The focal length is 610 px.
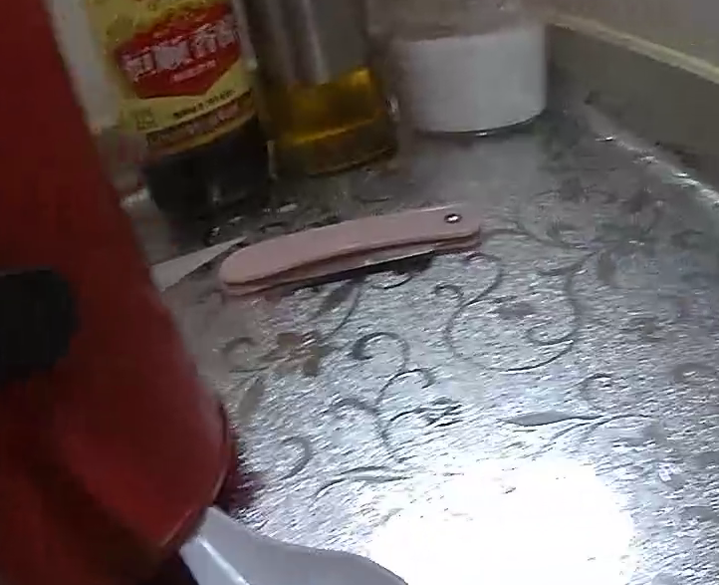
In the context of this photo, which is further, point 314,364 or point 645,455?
point 314,364

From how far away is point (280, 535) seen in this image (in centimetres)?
14.5

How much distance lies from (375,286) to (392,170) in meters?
0.09

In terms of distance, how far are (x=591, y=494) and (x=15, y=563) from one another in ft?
0.45

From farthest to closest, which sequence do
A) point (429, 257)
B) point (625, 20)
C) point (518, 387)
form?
point (625, 20)
point (429, 257)
point (518, 387)

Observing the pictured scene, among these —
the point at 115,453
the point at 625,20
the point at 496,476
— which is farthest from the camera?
the point at 625,20

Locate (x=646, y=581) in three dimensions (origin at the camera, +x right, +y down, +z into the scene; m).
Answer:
(0.063, 0.062, 0.113)

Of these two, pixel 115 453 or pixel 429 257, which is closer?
pixel 115 453

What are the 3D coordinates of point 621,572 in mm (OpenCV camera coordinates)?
(58, 61, 117)

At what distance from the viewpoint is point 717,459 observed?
133mm

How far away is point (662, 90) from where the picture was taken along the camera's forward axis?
0.24m

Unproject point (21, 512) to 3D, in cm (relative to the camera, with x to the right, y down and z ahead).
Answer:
(-7.2, 3.9, 10.8)

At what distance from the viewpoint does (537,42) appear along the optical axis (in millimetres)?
288

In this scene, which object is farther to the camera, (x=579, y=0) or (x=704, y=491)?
(x=579, y=0)

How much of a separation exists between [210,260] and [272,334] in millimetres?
68

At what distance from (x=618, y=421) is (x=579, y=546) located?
0.04m

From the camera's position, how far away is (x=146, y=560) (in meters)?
0.13

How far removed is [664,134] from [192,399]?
0.23 metres

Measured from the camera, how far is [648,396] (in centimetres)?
15.4

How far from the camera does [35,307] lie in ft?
0.30

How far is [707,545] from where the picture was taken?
11.6cm

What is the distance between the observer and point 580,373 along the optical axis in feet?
0.54

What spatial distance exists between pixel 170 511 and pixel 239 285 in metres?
0.11
